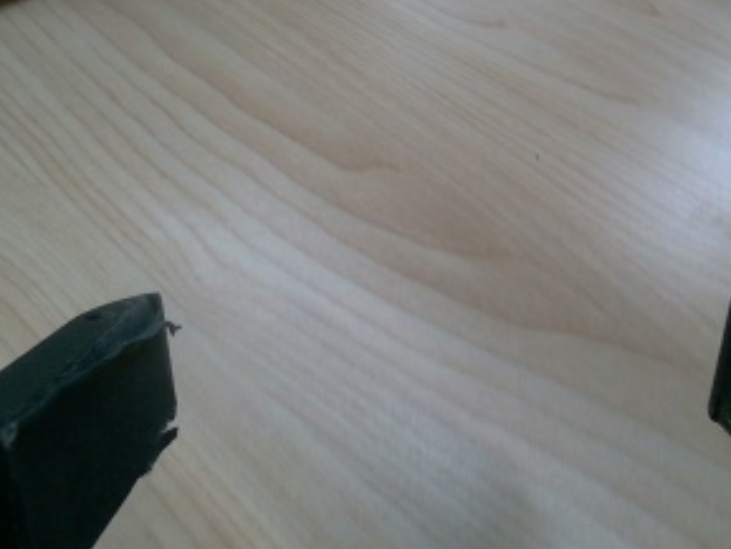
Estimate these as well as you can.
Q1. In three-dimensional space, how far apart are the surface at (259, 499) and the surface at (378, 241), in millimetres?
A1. 83

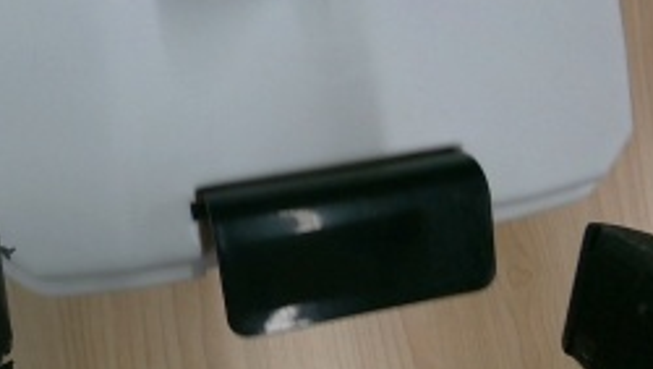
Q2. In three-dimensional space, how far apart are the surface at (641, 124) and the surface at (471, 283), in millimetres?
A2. 250

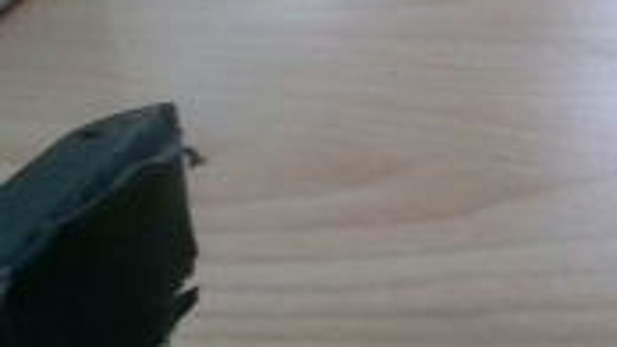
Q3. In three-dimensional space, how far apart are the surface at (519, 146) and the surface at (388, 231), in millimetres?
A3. 47

